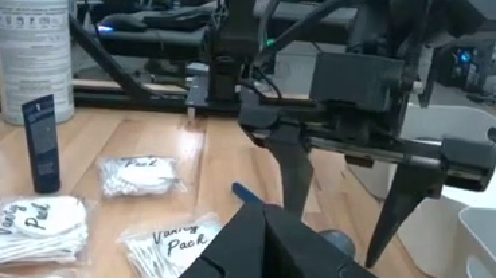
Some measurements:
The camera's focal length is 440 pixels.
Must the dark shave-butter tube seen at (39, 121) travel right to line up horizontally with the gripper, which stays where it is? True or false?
true
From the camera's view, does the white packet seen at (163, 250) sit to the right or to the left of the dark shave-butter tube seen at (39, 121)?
right
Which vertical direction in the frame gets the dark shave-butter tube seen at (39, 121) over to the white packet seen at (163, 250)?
down
